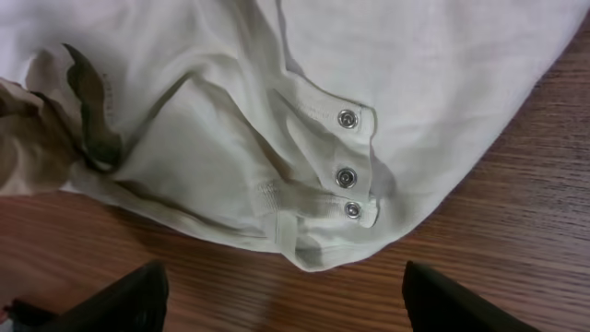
Compared with the jaws, the tan sleeve is off to the left.
For a straight-on approach to the white garment near (234, 77), shift the end effector 31 mm left and 48 mm up.
In the pointing direction, the distance still to close between the jaws and the white garment near (234, 77) is 89 mm.
